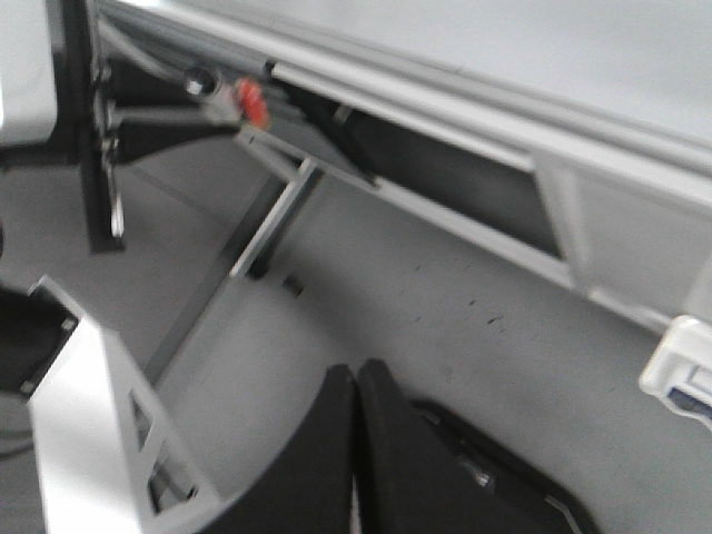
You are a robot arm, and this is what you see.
Operator: Tell me how far it is between the surface at <462, 83> and the surface at <691, 456>.
a: 152.1cm
b: 506.3cm
c: 277.5cm
d: 83.3cm
Robot: d
Operator: Can you tell how far the surface at <46, 53> is from the camera?
a: 34.4cm
b: 22.1cm
c: 14.2cm
Robot: b
Operator: The surface at <691, 456> and the surface at <119, 294>: which is further from the camera?
a: the surface at <119, 294>
b: the surface at <691, 456>
Robot: a
Operator: Which is farther out, the surface at <448, 213> or the surface at <462, 83>?
a: the surface at <462, 83>
b: the surface at <448, 213>
Robot: b
Operator: I'd like the distance from the camera to the surface at <336, 445>.
a: 8.1cm
b: 12.3cm
c: 28.7cm
d: 18.8cm
Robot: a
Operator: What distance separates the surface at <352, 217> from the camera?
a: 131.7cm
b: 217.0cm
Robot: a
Operator: What is the direct line distance between the surface at <352, 217> and the surface at <119, 294>?
a: 13.1cm
b: 26.7cm
c: 54.3cm
Robot: c
